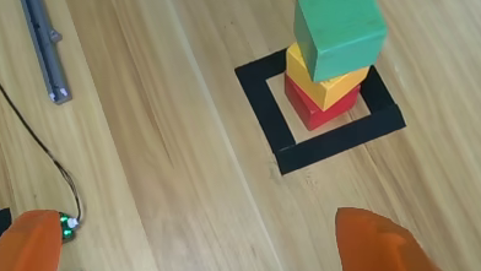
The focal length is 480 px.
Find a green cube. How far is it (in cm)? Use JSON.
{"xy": [340, 22], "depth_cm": 27.3}
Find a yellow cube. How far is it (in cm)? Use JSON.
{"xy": [325, 93], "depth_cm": 31.4}
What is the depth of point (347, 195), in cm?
36.8
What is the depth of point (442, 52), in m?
0.376
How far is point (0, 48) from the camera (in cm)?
46.1
